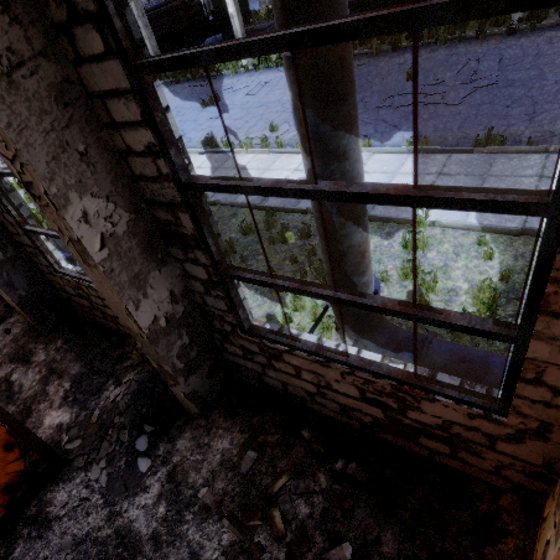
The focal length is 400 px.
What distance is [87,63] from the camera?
3.19m

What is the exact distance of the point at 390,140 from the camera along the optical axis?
1198cm

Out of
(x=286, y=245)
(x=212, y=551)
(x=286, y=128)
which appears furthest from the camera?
(x=286, y=128)

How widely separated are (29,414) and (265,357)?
4.87 m

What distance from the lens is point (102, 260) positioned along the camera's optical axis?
3794 millimetres

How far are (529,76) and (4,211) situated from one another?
14392 millimetres

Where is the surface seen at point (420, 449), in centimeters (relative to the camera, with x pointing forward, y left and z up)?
(458, -161, -197)

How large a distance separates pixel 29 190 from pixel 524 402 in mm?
4513

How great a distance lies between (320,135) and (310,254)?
15.3 ft

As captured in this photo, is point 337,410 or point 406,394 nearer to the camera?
point 406,394

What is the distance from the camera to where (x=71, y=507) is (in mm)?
5103

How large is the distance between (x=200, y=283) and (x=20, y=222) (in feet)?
13.4

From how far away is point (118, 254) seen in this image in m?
3.94

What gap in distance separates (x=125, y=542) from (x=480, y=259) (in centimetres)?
727

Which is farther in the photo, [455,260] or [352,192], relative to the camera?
[455,260]

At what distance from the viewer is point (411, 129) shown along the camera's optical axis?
12.2 m

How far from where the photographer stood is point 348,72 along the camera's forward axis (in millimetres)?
3532

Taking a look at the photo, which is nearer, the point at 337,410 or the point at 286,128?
the point at 337,410

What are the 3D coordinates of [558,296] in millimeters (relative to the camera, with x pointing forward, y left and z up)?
(2506, -1646, -112)

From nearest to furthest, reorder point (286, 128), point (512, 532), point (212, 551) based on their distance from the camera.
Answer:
point (512, 532) < point (212, 551) < point (286, 128)

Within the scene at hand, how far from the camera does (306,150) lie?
3.95m

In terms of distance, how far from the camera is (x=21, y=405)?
6.88m

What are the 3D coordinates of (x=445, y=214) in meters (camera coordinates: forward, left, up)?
(8.80, -3.44, 1.33)
